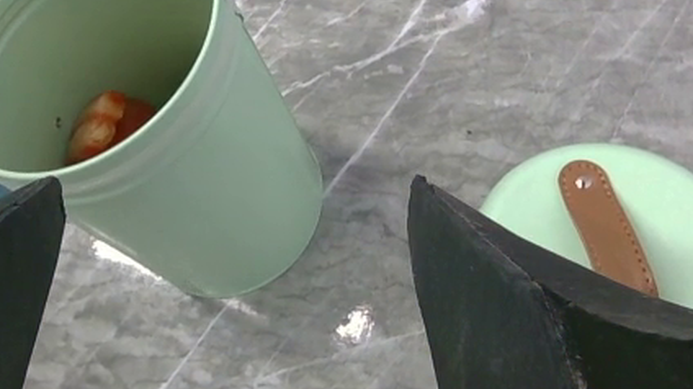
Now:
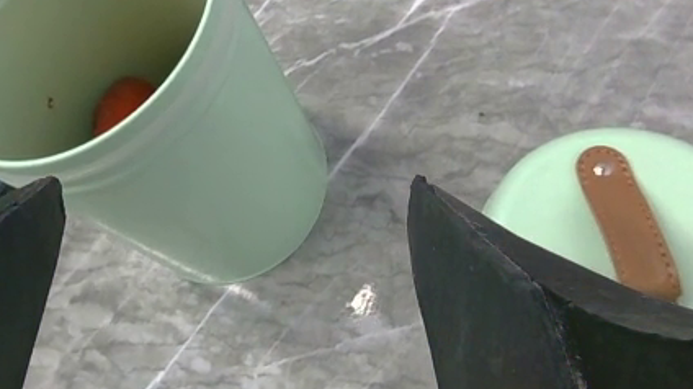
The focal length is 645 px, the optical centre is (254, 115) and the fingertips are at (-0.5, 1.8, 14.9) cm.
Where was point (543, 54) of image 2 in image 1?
[526, 75]
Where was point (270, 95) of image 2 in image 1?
[268, 115]
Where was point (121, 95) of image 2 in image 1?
[126, 115]
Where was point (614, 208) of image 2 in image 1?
[594, 218]
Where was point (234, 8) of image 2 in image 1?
[235, 32]
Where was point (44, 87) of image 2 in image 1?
[53, 107]
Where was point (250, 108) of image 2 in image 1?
[250, 125]
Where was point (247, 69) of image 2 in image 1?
[246, 89]
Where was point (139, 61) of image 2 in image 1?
[143, 83]
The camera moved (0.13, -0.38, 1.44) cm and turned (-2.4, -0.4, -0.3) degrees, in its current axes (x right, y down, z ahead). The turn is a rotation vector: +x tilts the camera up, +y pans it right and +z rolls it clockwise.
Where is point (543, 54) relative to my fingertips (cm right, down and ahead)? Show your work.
In image 1: (526, 75)
Lens distortion: small
Without the rotation = (526, 75) rotated by (2.4, 0.4, 0.3) degrees = (533, 49)
Shift in x = 533 − 543 = -10 px
Pixels from centre = 533 − 254 = 279 px
Depth = (focal length × move right − pixels from centre × move ahead) ÷ shift = (645 × 0.13 − 279 × 1.44) ÷ (-10) = (83.85 − 401.76) ÷ (-10) = -317.91 ÷ (-10) = 31.8 cm
Right of the camera ≈ 14.4 cm
Down from the camera ≈ -3.0 cm
From the fingertips = (right, down, depth) − fingertips = (14.4, -3.0, 31.8) − (-0.5, 1.8, 14.9) = (14.9, -4.8, 16.9) cm
Between the fingers? no
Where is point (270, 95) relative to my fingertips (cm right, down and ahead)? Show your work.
In image 1: (268, 115)
Lens distortion: small
Without the rotation = (268, 115) rotated by (2.4, 0.4, 0.3) degrees = (273, 88)
Shift in y = 88 − 95 = -7 px, too small to triangulate
Estimated depth ≈ 23.4 cm
Right of the camera = (x − centre x) × depth ÷ focal length = (270 − 254) × 23.4 ÷ 645 = 0.6 cm
Down from the camera = (y − centre y) × depth ÷ focal length = (95 − 115) × 23.4 ÷ 645 = -0.7 cm
From the fingertips = (right, down, depth) − fingertips = (0.6, -0.7, 23.4) − (-0.5, 1.8, 14.9) = (1.1, -2.5, 8.5) cm
Between the fingers? no
